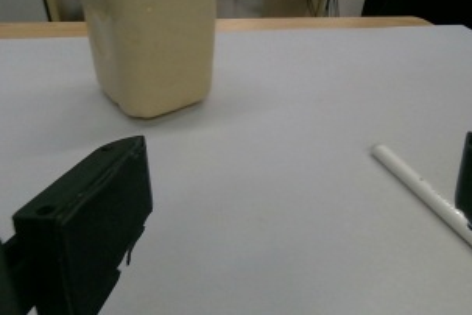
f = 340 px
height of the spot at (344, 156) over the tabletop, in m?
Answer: 0.000 m
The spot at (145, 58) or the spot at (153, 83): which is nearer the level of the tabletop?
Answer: the spot at (153, 83)
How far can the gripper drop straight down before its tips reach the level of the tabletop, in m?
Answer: 0.108 m
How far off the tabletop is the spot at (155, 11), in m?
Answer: 0.095 m
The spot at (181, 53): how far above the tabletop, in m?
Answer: 0.060 m
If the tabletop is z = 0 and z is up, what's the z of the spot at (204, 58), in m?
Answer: 0.050 m
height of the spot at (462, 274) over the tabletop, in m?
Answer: 0.000 m
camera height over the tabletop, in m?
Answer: 0.180 m
